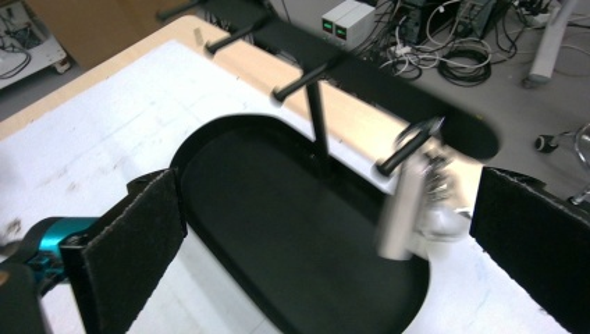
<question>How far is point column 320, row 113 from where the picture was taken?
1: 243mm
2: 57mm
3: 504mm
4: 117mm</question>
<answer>1</answer>
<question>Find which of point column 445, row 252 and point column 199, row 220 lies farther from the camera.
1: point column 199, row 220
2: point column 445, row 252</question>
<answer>1</answer>
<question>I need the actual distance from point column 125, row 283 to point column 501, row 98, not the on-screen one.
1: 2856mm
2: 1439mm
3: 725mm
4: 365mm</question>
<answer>2</answer>
